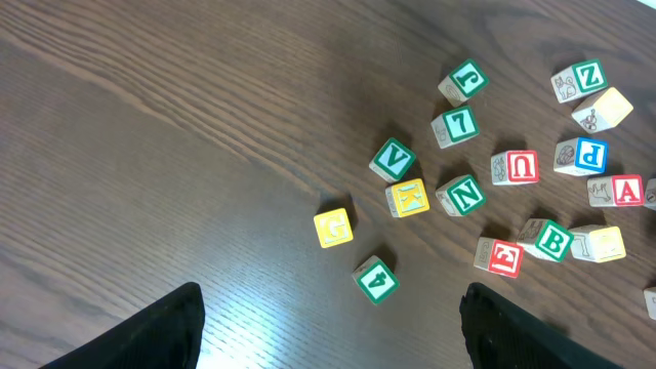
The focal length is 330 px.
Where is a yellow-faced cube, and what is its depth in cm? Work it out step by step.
Location: (331, 223)
Edge pixels: (329, 212), (337, 244)
Apparent size = sqrt((337 - 329)**2 + (244 - 212)**2) = 33 px
Physical size ~ 3.0 cm
Depth = focal length * physical size / apparent size = 330 * 3.0 / 33 = 30.0 cm
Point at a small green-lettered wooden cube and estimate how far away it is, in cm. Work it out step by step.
Location: (376, 281)
Edge pixels: (363, 290), (388, 269)
Apparent size = sqrt((388 - 363)**2 + (290 - 269)**2) = 33 px
Physical size ~ 2.9 cm
Depth = focal length * physical size / apparent size = 330 * 2.9 / 33 = 29.0 cm
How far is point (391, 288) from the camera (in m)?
0.300
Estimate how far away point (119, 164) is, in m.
0.330
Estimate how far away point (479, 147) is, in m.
0.345
